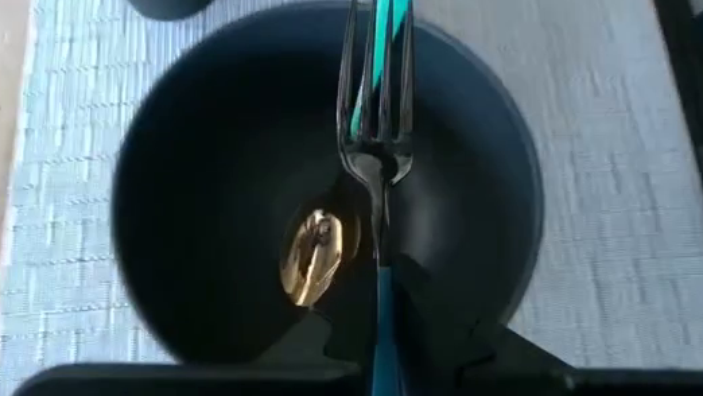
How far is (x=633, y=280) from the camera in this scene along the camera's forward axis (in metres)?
0.216

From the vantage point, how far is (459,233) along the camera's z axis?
180 mm

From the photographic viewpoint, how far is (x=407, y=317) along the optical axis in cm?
8.2

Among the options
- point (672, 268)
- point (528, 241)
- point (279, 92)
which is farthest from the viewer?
point (672, 268)

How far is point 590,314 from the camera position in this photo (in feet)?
0.696

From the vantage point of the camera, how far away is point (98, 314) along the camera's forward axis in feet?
0.704

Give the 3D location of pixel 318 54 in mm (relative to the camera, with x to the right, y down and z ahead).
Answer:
(-14, -60, 183)

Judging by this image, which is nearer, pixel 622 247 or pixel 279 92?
pixel 279 92

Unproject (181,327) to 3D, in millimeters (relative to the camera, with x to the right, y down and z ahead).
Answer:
(-58, 44, 147)

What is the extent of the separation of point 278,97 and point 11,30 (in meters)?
0.187

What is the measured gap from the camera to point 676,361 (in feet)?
0.677

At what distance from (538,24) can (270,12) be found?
0.165 metres

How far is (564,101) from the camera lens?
0.240m

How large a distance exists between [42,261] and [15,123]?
0.082 meters

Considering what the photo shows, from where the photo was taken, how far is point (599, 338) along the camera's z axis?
0.209 meters

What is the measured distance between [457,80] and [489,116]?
2.0 centimetres

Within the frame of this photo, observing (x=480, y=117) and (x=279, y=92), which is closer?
(x=480, y=117)
